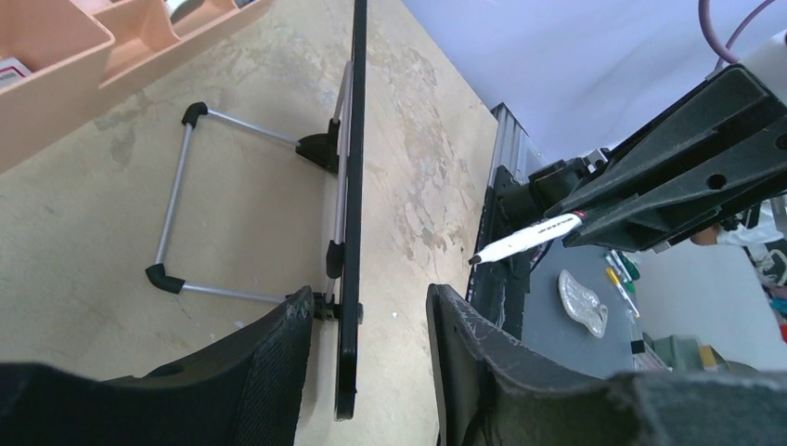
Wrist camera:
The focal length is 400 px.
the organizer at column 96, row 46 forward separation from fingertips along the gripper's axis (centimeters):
13.1
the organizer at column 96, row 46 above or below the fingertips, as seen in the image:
above
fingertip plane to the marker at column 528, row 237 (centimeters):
4.3
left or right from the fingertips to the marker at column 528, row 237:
right
